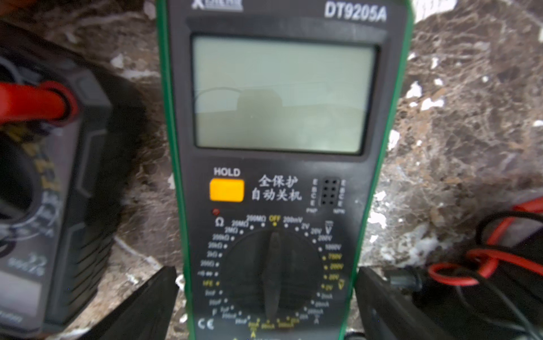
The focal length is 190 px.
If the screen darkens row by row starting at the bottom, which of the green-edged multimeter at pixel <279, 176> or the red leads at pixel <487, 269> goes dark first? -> the red leads
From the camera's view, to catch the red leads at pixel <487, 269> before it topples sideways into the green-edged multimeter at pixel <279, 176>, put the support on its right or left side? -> left
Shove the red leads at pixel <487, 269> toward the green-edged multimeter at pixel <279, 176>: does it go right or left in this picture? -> left
